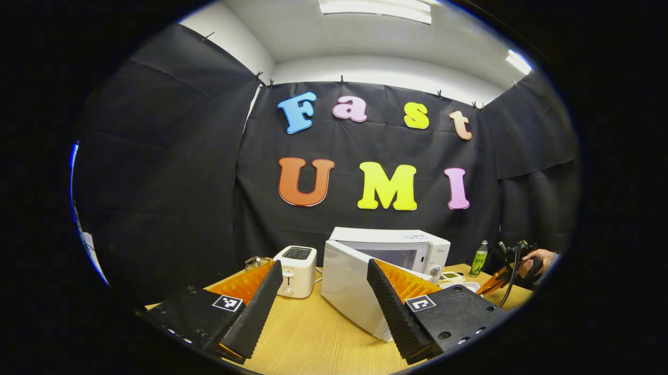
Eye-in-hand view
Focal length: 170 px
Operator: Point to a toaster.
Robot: (295, 270)
